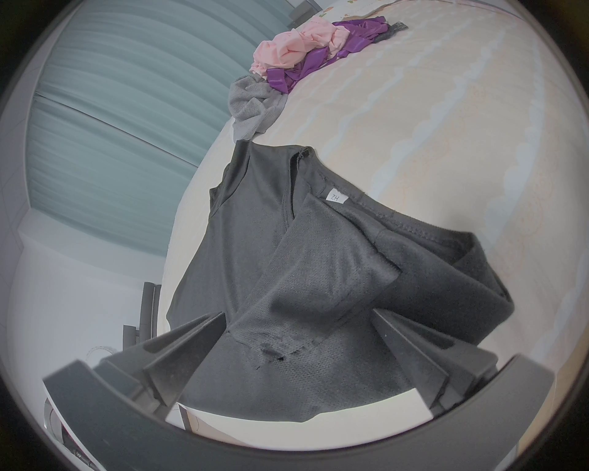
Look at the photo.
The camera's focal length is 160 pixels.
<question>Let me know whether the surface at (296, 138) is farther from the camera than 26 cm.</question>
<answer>No.</answer>
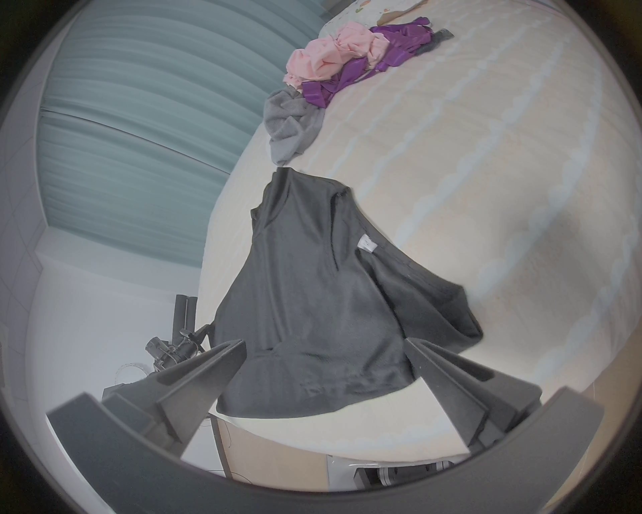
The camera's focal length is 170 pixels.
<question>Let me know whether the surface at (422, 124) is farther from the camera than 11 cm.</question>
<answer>Yes.</answer>
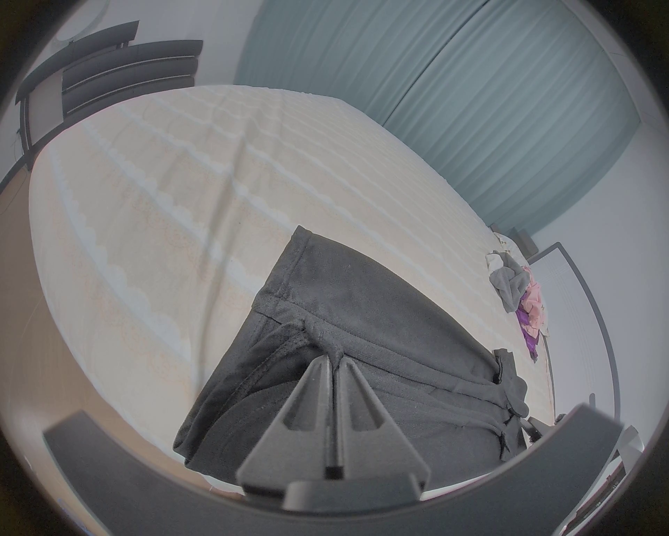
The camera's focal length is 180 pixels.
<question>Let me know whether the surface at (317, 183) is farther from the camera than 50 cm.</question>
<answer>No.</answer>
